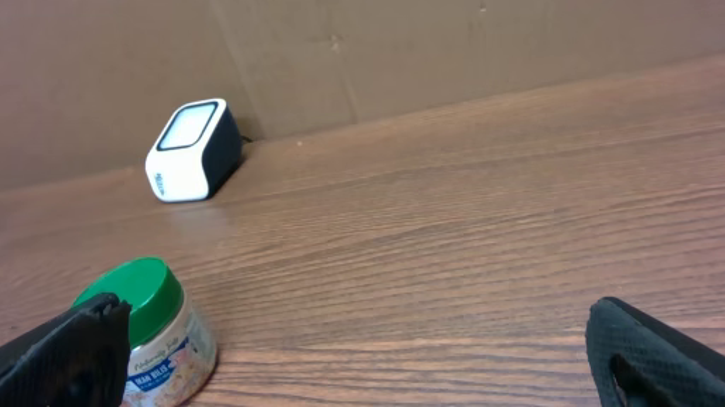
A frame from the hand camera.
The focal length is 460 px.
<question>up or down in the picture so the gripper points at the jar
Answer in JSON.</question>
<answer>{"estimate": "down"}</answer>
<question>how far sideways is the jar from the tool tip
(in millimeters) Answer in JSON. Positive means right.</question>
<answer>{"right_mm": -127}</answer>
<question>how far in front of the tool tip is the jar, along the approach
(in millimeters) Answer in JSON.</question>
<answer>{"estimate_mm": 141}</answer>
